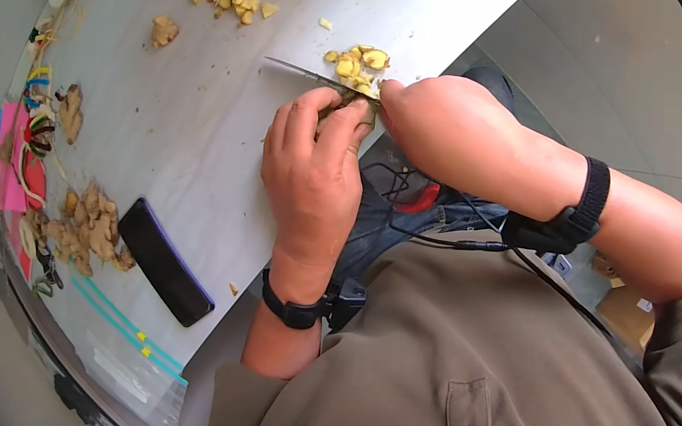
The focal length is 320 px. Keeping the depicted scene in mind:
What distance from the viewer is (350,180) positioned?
27.9 cm

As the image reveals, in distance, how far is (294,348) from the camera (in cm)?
33.7

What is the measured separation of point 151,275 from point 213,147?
2.697 ft

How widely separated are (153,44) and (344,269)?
440 millimetres

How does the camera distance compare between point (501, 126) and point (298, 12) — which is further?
point (298, 12)

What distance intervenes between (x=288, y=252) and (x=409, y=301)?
12.3cm

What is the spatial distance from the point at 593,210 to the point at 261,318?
33.9 centimetres

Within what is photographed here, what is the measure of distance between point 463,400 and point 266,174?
232 millimetres

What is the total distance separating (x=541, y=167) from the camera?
18.8 centimetres

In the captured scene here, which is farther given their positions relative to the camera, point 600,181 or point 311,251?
point 311,251

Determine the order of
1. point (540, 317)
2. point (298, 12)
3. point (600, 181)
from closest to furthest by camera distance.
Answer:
1. point (600, 181)
2. point (540, 317)
3. point (298, 12)

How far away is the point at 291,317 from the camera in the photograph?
1.043ft

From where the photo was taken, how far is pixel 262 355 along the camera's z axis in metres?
0.343

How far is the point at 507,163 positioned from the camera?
19.8 centimetres

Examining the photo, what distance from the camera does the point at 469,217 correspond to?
0.521 m

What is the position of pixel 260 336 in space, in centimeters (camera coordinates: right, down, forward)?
(-9.9, 14.3, 34.7)

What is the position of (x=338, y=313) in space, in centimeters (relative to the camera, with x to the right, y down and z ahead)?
(-0.6, 11.1, 34.4)

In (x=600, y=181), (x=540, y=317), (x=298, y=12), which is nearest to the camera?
(x=600, y=181)

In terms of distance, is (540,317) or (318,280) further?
(318,280)

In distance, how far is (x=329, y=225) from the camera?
0.264 meters

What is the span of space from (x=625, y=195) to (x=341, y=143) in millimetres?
222

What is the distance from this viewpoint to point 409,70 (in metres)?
0.292

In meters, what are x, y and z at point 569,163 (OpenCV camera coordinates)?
(0.162, -0.033, 0.185)
